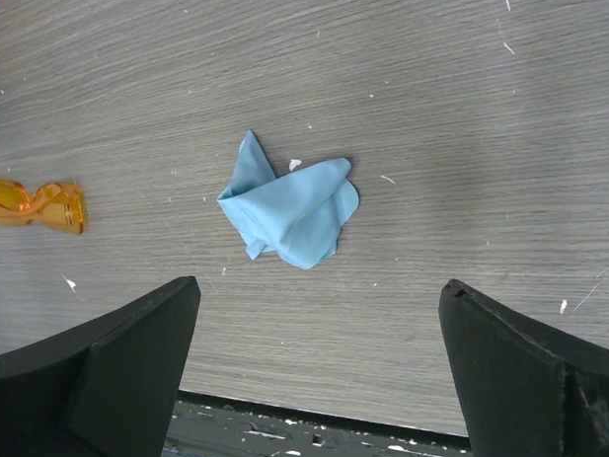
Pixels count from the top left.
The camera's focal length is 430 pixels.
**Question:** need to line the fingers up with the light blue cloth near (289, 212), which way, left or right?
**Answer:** left

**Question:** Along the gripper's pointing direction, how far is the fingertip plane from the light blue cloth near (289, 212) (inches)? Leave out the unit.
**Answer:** 3.8

